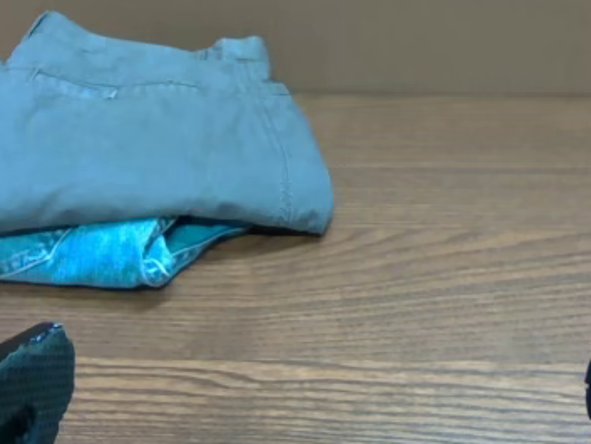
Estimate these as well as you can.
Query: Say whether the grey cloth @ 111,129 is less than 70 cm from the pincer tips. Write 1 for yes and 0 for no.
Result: 1
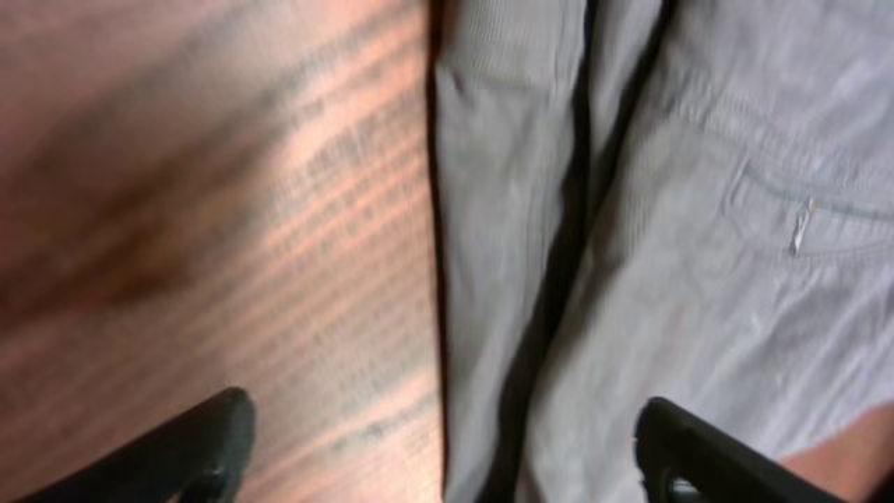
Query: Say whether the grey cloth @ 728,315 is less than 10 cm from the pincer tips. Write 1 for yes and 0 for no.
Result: 0
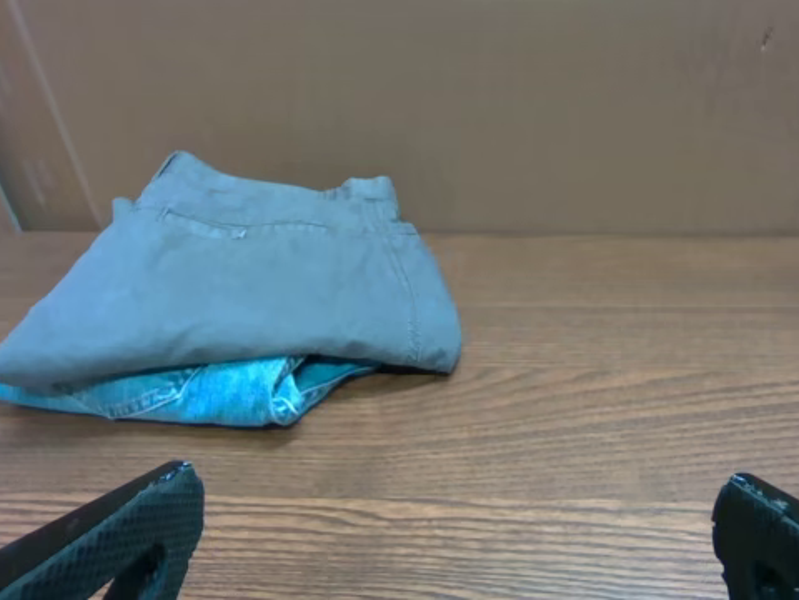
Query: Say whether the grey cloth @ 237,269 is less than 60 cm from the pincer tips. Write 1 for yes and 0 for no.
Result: 1
